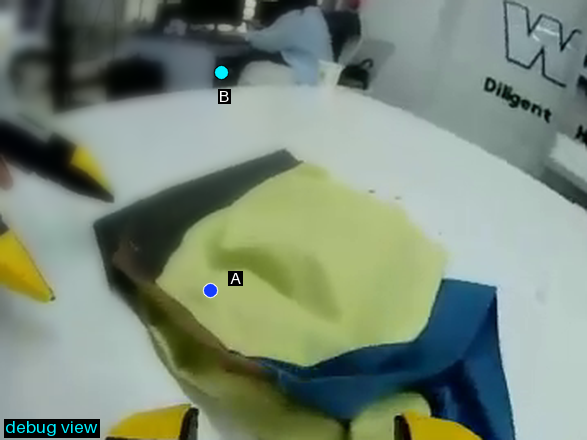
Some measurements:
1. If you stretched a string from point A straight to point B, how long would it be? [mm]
~2093 mm
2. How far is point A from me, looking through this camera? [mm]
~214 mm
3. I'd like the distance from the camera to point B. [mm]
~2020 mm
